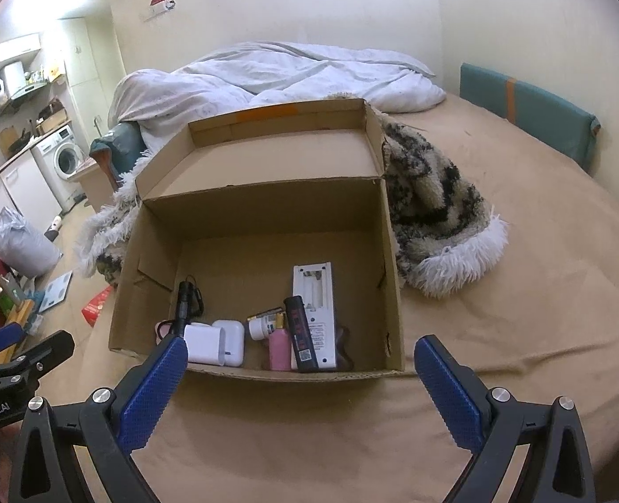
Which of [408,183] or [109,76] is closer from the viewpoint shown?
[408,183]

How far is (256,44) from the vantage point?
120.5 cm

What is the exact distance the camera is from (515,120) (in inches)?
34.29

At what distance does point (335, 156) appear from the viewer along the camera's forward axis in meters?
0.30

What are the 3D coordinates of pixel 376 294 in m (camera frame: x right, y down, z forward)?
(0.077, 0.049, 0.304)

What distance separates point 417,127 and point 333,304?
0.80 meters

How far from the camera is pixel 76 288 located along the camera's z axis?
109.0cm

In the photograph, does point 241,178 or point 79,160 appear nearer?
point 241,178

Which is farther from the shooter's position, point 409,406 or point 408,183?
point 408,183

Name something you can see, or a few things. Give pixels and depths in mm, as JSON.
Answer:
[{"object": "open cardboard box", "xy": [163, 245], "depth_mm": 324}, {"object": "white remote", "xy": [316, 302], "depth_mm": 284}, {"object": "fuzzy patterned blanket", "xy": [432, 219], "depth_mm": 358}, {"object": "white earbud case", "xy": [232, 338], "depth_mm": 288}]

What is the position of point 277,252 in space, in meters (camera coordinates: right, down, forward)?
(-0.041, 0.001, 0.345)

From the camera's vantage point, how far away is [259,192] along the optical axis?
27.8 centimetres

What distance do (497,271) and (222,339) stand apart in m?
0.38

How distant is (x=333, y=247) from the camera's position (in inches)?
13.31

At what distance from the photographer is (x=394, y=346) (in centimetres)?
21.3

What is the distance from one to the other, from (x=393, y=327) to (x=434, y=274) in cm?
12.2

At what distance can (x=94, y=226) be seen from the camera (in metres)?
0.40

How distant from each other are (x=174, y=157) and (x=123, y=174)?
17.5cm
